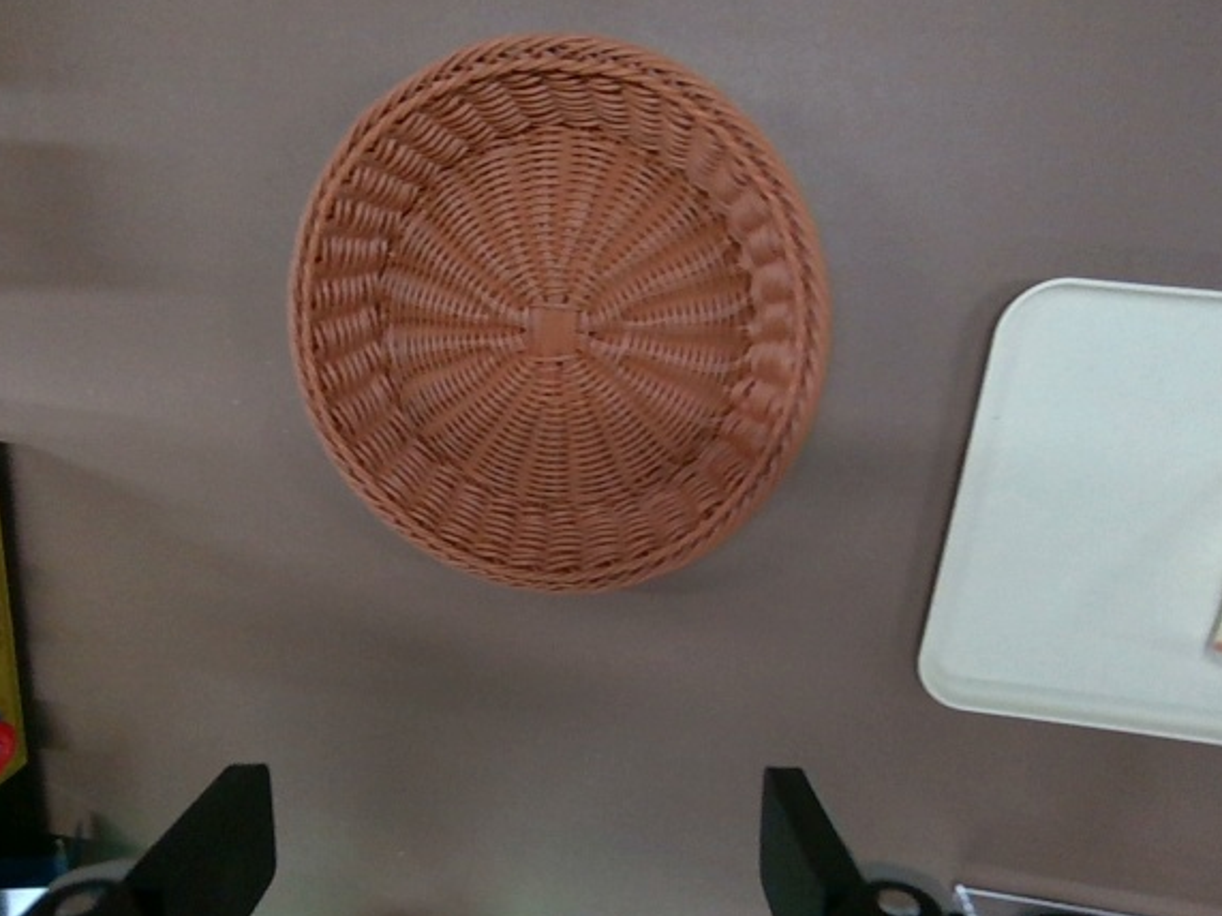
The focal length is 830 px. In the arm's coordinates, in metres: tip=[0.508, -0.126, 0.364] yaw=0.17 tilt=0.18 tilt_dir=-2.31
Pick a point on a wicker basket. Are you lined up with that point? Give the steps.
Wicker basket: at (561, 309)
Where the gripper would land: (645, 440)
Gap right in the image ≈ -0.049 m
Gap up in the image ≈ 0.076 m
Image right, in the arm's axes = (cos(yaw), sin(yaw)) = (cos(0.17), sin(0.17)) = (0.986, 0.169)
Image up, in the arm's axes = (-sin(yaw), cos(yaw)) = (-0.169, 0.986)
Move = gap right × image right + gap up × image up = -0.049 × (0.986, 0.169) + 0.076 × (-0.169, 0.986) = (-0.061, 0.067) m
Goal = tip + move = (0.508, -0.126) + (-0.061, 0.067) = (0.447, -0.059) m
Length of the move = √((-0.061)² + 0.067²) = 0.091 m
Lined up (within 0.02 m)? 0.091 ≥ 0.02, so no
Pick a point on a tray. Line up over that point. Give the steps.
Tray: at (1094, 504)
Where the gripper would land: (645, 440)
Gap right in the image ≈ 0.263 m
Gap up in the image ≈ -0.035 m
Image right, in the arm's axes = (cos(yaw), sin(yaw)) = (cos(0.17), sin(0.17)) = (0.986, 0.169)
Image up, in the arm's axes = (-sin(yaw), cos(yaw)) = (-0.169, 0.986)
Move = gap right × image right + gap up × image up = 0.263 × (0.986, 0.169) + (-0.035) × (-0.169, 0.986) = (0.265, 0.010) m
Goal = tip + move = (0.508, -0.126) + (0.265, 0.010) = (0.773, -0.116) m
Length of the move = √(0.265² + 0.010²) = 0.265 m
Lined up already (within 0.02 m)? 0.265 ≥ 0.02, so no
